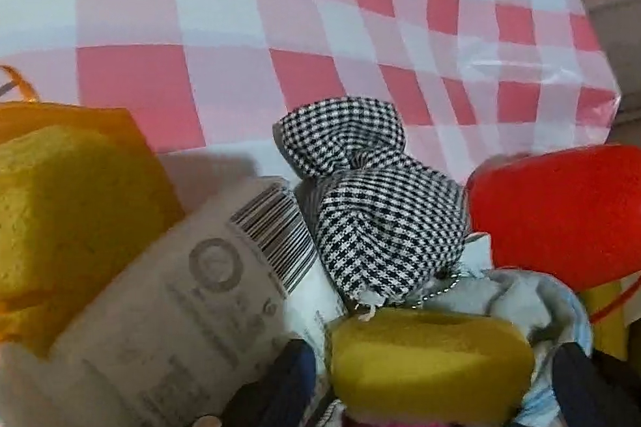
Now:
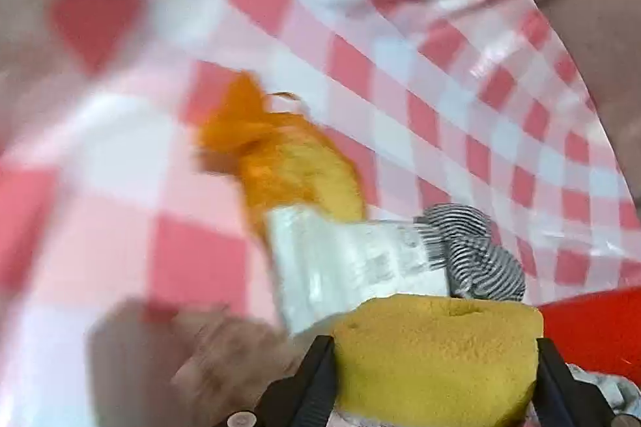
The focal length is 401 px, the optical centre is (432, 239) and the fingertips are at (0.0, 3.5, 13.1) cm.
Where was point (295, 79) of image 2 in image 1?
[15, 4]
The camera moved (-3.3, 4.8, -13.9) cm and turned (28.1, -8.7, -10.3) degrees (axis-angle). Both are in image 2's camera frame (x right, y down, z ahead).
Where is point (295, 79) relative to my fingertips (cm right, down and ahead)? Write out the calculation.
In image 1: (15, 4)
Lens distortion: too large to triangulate
Depth by eye ≈ 27.3 cm
Right of the camera ≈ -10.3 cm
Down from the camera ≈ -12.1 cm
From the fingertips = (right, down, depth) - fingertips = (-10.3, -12.1, 27.3) - (0.0, 3.5, 13.1) = (-10.3, -15.6, 14.2) cm
Would closing now pinch that exact spot? no
